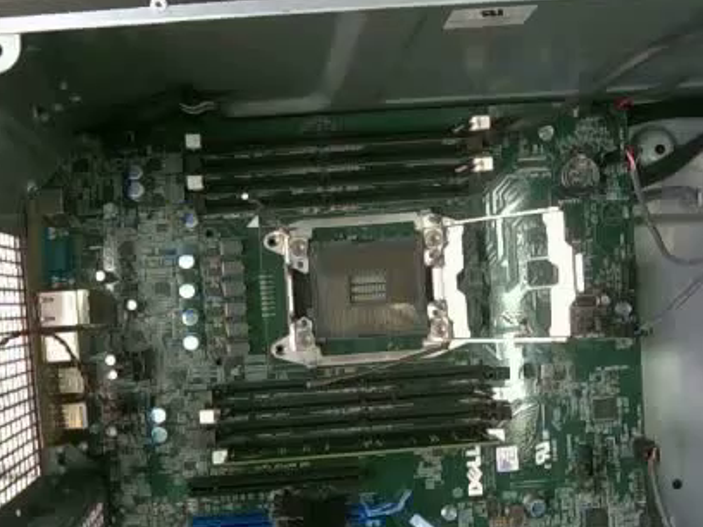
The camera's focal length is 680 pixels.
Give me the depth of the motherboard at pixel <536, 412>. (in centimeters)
I'd estimate 36.2 cm.
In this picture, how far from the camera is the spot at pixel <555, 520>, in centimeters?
It's about 36.1 cm away.
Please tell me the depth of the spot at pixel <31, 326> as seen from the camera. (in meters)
0.296 m or so.
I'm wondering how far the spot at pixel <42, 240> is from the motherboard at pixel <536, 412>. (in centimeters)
Close to 26.8 cm.
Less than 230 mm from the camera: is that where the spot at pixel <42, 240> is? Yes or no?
No
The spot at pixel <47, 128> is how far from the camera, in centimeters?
I'd estimate 26.6 cm.
